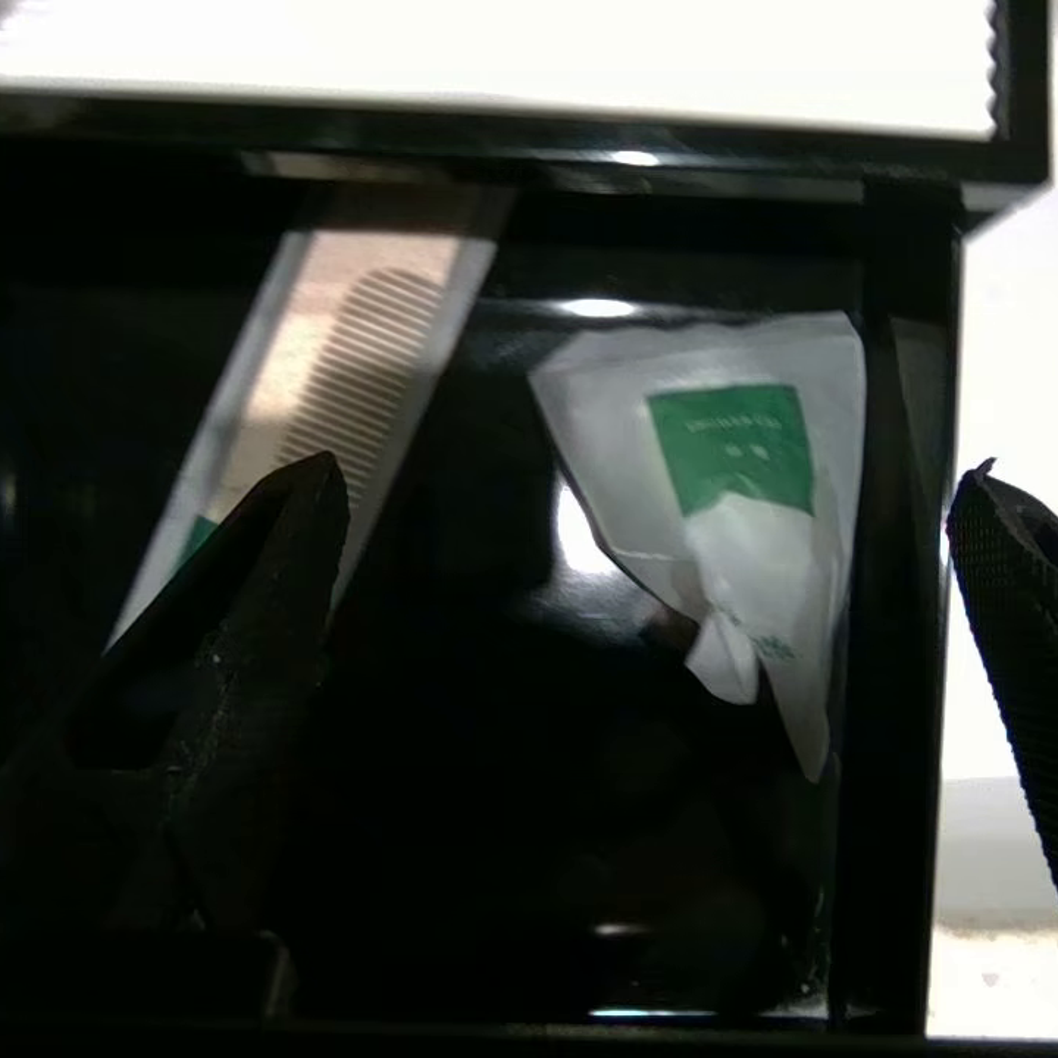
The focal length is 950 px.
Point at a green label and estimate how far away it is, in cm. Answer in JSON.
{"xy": [731, 484], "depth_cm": 18.0}
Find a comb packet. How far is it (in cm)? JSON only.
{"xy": [351, 353], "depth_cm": 19.2}
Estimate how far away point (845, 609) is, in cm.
19.5
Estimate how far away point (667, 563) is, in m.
0.189
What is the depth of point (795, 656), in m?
0.192
